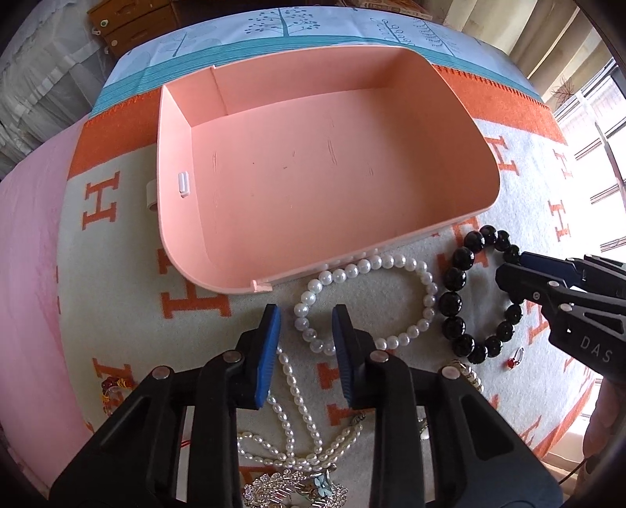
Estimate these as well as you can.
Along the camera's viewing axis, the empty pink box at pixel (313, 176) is 143 millimeters out.
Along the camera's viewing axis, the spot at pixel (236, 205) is 138 millimeters out.
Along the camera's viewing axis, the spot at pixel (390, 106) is 156 millimeters out.
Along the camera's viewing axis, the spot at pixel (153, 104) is 159 millimeters out.
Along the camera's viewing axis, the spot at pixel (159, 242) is 136 millimeters out.
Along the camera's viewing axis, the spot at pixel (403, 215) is 140 millimeters out.
